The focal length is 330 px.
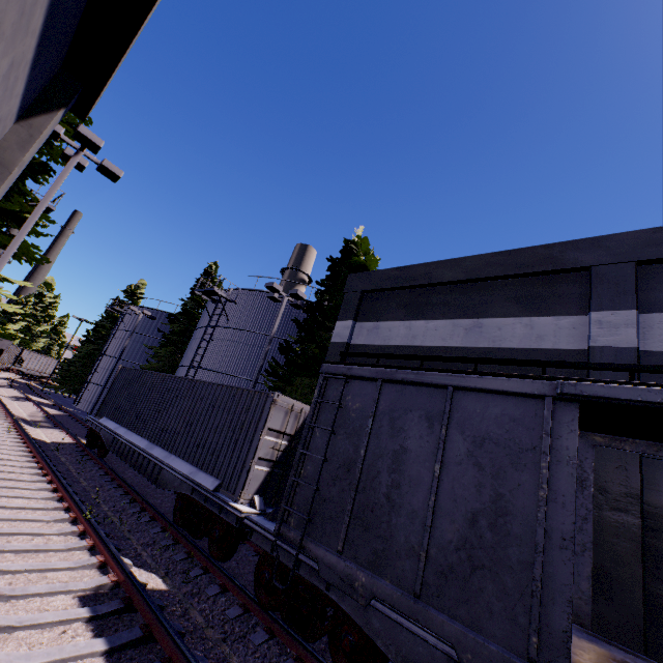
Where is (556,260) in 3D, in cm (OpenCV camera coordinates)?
(683, -215, 1005)

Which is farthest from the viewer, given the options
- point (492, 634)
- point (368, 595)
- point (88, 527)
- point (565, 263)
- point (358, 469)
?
point (565, 263)

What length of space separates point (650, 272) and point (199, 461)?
43.0 ft

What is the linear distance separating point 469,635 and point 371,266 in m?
17.4

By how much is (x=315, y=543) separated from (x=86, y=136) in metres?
12.5

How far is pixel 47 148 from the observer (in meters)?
12.9

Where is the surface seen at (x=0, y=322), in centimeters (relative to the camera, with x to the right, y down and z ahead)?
(-5729, -152, 5738)

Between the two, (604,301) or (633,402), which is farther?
(604,301)

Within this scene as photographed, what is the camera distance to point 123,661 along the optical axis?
430 cm

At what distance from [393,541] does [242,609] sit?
3.55 metres

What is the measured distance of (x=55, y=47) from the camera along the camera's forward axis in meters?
6.59

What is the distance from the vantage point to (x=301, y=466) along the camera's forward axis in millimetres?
6449

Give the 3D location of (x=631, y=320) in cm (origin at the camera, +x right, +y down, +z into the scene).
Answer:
(753, -27, 833)

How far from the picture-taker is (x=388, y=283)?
1388cm

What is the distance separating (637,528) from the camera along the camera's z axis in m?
6.79

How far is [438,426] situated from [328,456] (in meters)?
2.18

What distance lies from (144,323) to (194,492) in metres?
32.7

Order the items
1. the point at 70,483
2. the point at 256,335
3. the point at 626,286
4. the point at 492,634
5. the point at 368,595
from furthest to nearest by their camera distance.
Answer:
the point at 256,335 > the point at 70,483 > the point at 626,286 > the point at 368,595 > the point at 492,634

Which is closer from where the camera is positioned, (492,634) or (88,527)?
(492,634)

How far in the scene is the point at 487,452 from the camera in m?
4.64

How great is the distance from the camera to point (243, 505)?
7664 millimetres

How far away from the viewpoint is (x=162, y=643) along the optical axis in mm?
4586
